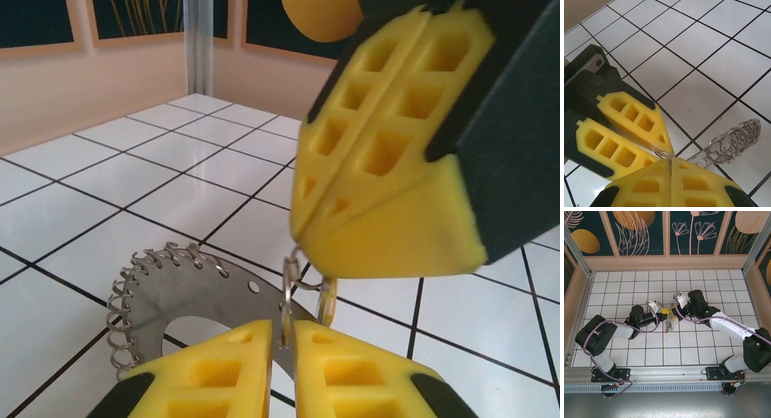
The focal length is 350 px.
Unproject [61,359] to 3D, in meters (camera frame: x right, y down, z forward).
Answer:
(-0.140, 0.096, 0.220)

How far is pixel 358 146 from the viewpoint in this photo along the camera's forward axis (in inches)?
3.16

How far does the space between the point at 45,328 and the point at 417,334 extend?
0.27 metres

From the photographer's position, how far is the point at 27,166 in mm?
411

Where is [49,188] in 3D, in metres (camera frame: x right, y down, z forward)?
(-0.252, -0.025, 0.378)

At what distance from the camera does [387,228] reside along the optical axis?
73 millimetres

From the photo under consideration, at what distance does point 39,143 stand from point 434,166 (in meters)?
0.57

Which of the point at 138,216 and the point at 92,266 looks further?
the point at 138,216

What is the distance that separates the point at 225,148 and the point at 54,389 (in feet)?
1.22

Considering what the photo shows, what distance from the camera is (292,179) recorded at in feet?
1.50

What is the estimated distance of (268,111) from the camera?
29.06 inches

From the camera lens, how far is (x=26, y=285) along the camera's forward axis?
26.5 cm

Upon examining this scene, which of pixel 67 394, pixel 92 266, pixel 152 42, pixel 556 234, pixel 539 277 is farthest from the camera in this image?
pixel 152 42

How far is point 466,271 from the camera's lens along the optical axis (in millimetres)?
77

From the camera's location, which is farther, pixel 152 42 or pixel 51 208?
pixel 152 42

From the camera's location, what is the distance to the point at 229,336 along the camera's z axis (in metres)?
0.08

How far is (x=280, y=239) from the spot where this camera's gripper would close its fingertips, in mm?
257

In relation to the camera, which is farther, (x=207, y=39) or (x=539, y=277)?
(x=207, y=39)

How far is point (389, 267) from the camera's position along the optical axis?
80mm

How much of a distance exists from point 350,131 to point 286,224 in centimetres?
29.1

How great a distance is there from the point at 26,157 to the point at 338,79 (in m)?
0.47

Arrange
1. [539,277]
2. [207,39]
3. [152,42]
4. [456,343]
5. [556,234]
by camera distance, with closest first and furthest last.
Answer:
[456,343]
[539,277]
[556,234]
[152,42]
[207,39]

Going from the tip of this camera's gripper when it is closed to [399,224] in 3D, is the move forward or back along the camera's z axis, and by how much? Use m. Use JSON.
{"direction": "back", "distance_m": 0.022}

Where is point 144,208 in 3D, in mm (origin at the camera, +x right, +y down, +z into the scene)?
(-142, -3, 367)

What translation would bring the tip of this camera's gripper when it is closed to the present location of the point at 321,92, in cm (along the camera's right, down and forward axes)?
(1.1, -6.9, 0.7)

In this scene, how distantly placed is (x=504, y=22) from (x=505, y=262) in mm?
366

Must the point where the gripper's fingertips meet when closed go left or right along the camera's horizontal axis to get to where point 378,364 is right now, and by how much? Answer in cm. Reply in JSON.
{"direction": "right", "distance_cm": 1.8}
